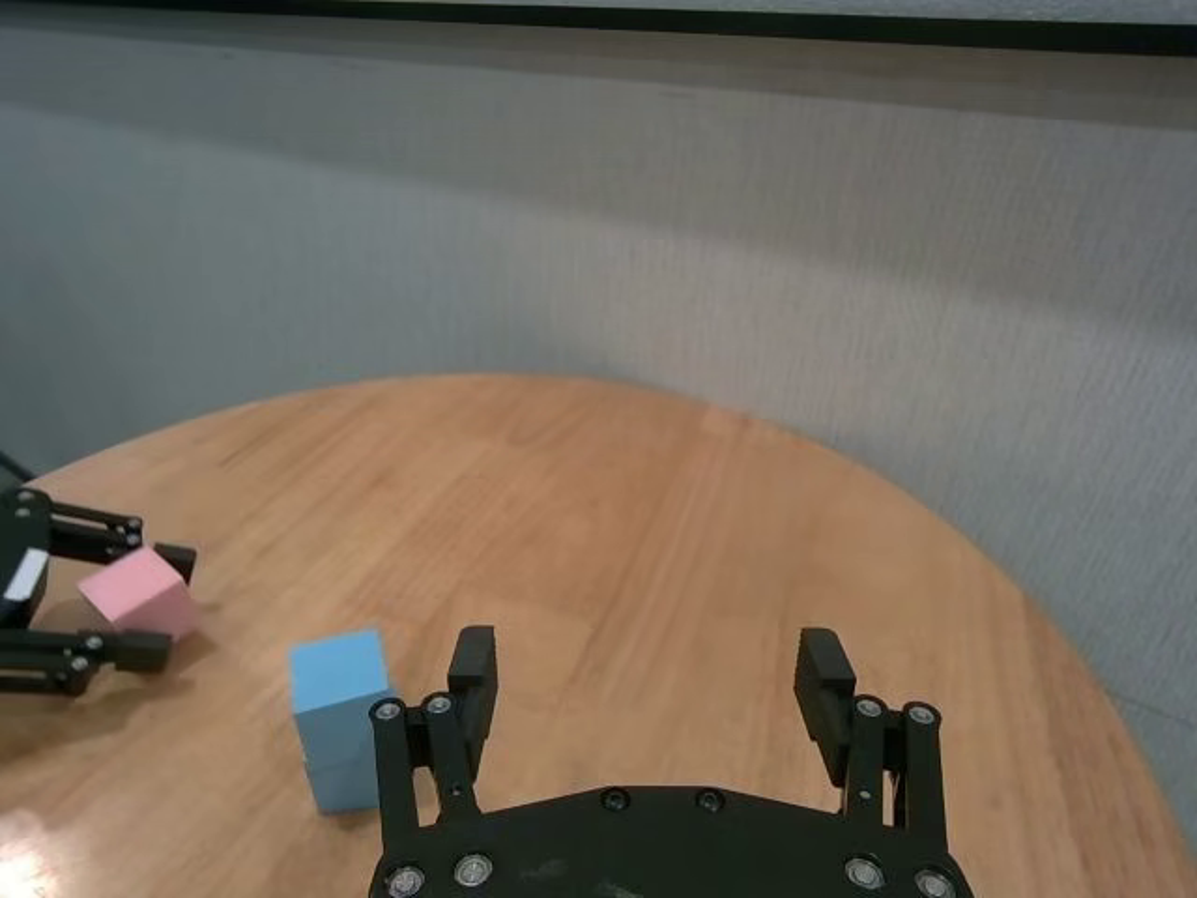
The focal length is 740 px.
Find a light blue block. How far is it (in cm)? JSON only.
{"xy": [339, 674], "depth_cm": 24.6}
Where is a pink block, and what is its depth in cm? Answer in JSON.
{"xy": [139, 593], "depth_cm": 30.4}
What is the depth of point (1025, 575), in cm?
46.3
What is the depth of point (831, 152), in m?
0.422
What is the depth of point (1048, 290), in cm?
39.0
